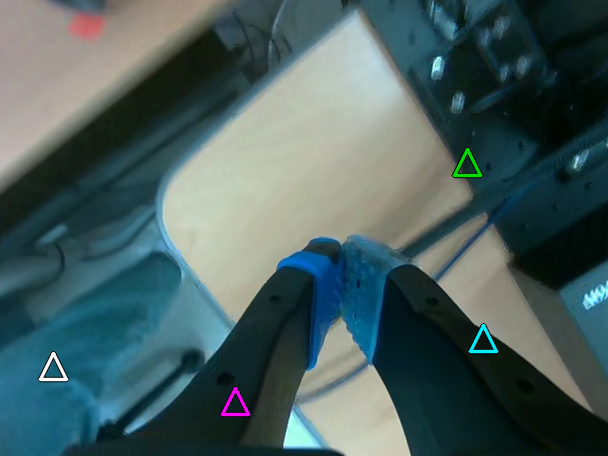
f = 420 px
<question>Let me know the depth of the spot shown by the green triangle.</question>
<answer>34.2 centimeters, roughly.</answer>
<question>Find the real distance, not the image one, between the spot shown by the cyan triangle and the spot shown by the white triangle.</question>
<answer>I get 73.2 centimeters.</answer>
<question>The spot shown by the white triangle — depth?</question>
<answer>Estimated at 64.1 centimeters.</answer>
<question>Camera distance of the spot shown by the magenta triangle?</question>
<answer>Roughly 6.5 centimeters.</answer>
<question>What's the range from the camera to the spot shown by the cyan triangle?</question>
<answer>Maybe 8.0 centimeters.</answer>
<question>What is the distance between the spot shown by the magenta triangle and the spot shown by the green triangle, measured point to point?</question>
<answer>Straight line: 32.3 centimeters.</answer>
